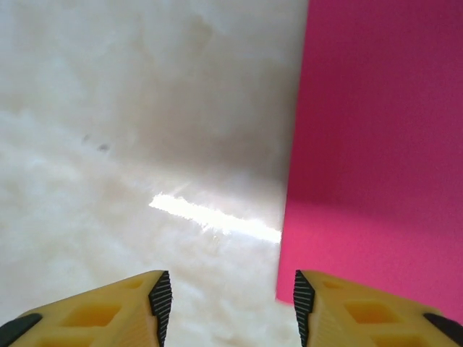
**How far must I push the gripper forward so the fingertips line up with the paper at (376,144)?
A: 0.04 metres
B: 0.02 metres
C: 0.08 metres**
A

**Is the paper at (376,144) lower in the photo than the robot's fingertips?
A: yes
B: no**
B

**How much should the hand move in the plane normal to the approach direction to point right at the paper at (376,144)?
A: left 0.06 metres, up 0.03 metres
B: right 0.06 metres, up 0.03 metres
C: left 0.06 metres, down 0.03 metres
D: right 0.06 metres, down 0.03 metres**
B

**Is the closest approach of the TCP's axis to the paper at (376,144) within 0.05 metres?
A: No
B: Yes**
A

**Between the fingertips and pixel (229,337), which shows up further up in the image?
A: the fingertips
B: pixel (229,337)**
A

